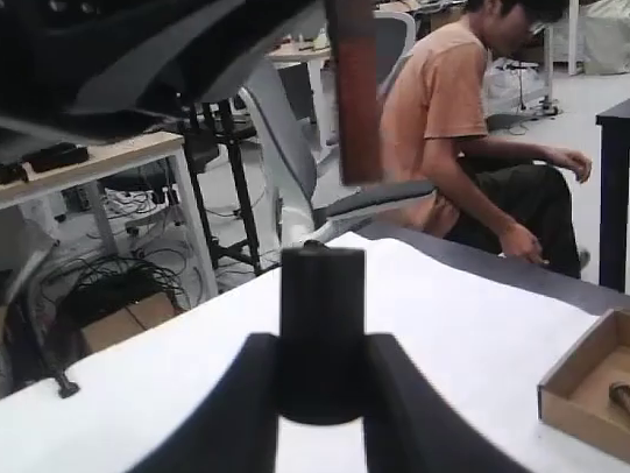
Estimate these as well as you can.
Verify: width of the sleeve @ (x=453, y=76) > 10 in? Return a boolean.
False
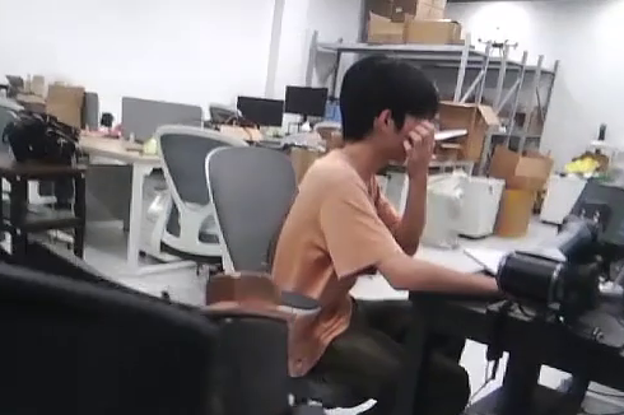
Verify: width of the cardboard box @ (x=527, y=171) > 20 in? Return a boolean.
False
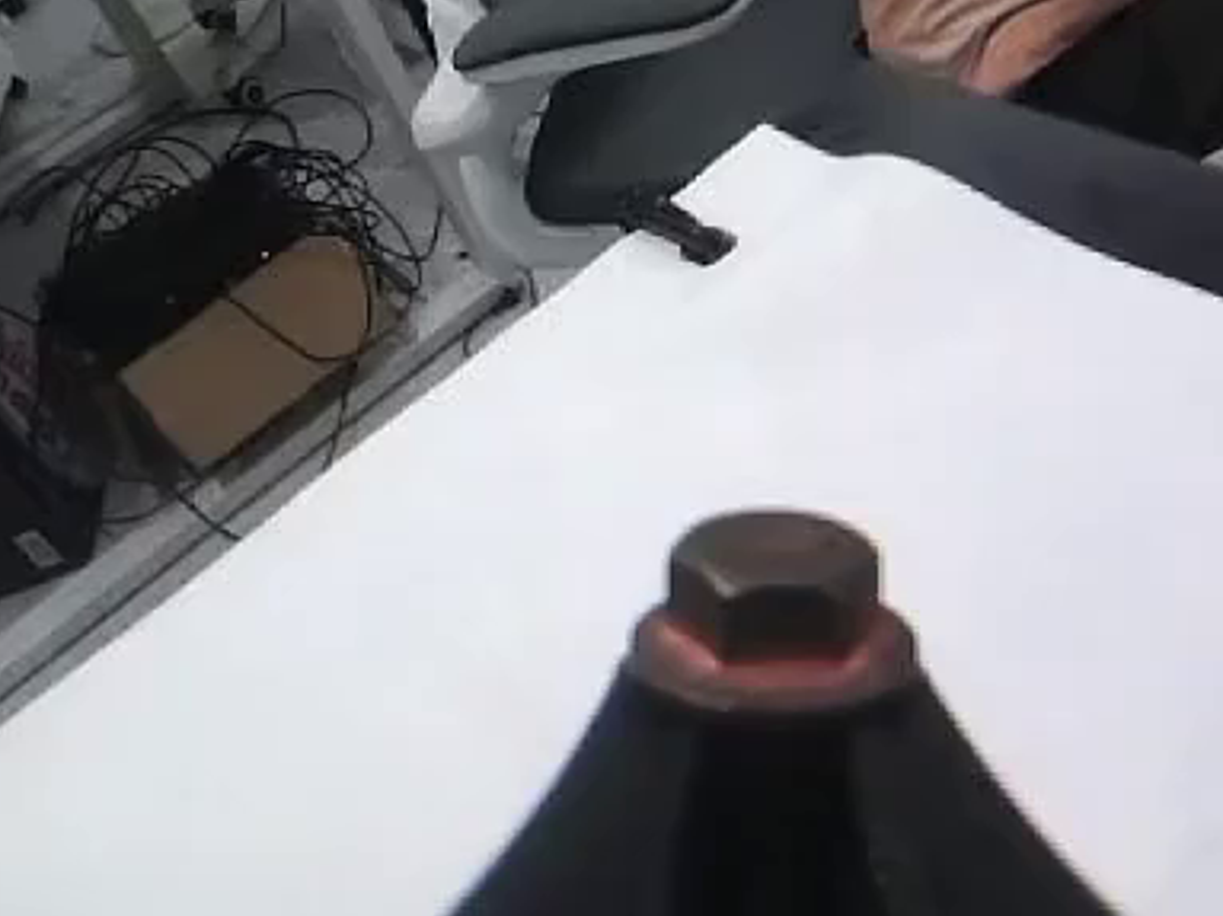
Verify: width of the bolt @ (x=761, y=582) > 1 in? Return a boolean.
False
